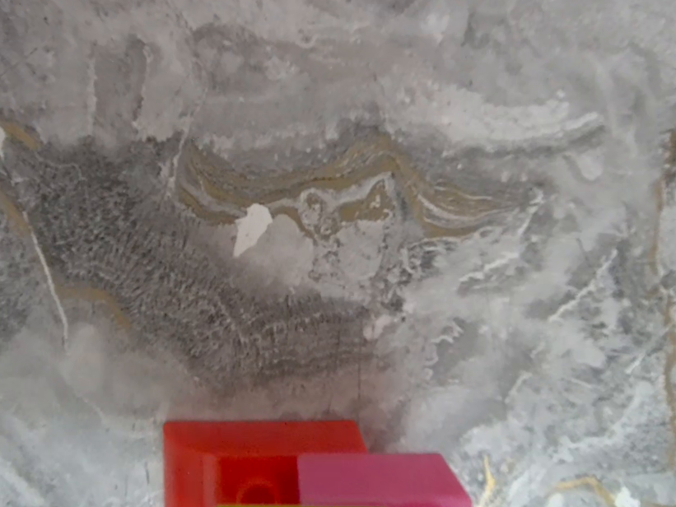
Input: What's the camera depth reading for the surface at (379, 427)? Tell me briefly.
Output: About 0.138 m from the camera.
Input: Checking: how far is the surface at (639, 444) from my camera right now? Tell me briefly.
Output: It's roughly 0.145 m from the lens.
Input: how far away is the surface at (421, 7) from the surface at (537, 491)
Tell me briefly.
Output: ~0.115 m
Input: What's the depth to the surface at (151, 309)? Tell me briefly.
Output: Roughly 0.129 m from the viewpoint.
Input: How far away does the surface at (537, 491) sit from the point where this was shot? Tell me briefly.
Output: The depth is 0.144 m.
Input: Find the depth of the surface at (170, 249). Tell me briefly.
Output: Roughly 0.129 m.
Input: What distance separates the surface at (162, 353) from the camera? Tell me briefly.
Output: Maybe 0.131 m.
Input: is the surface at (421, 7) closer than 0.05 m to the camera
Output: No.
